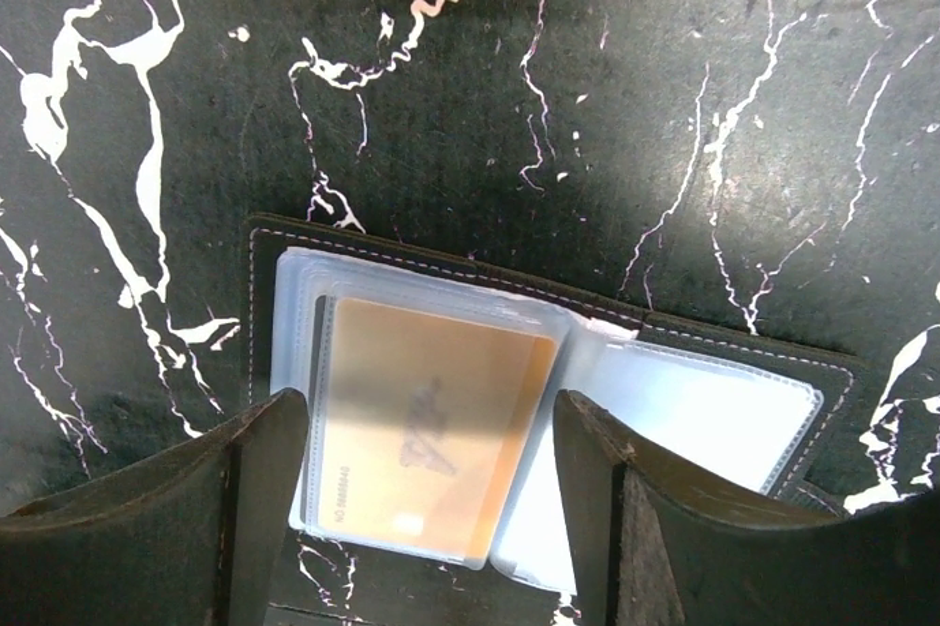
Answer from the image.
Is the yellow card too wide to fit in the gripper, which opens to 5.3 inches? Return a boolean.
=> False
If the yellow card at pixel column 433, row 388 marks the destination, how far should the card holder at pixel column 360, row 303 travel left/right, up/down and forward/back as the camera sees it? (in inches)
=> Right: 0.7 inches; down: 0.9 inches; forward: 0.3 inches
